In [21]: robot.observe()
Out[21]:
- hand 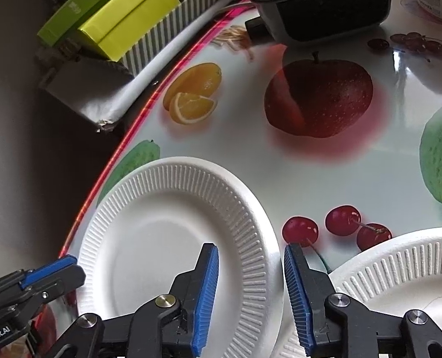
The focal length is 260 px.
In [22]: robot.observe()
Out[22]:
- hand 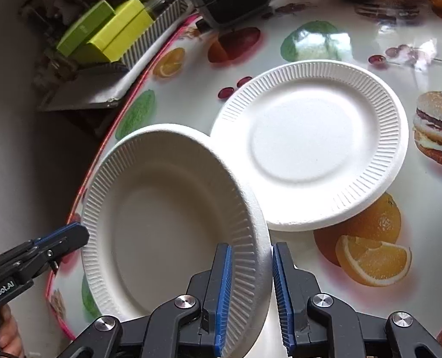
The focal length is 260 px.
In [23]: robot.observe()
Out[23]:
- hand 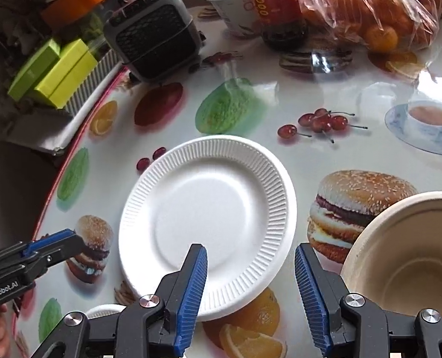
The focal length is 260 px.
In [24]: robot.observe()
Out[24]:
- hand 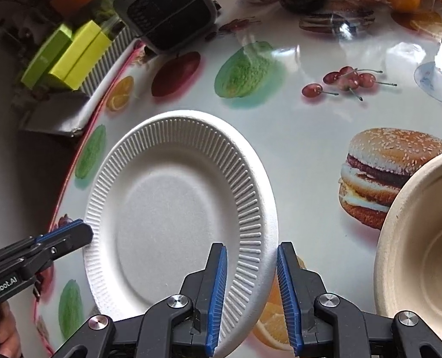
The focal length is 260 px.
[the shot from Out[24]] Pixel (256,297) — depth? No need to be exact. 116 millimetres
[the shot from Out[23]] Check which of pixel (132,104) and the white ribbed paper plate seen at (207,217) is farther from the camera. Pixel (132,104)
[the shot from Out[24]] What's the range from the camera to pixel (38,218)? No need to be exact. 970 millimetres
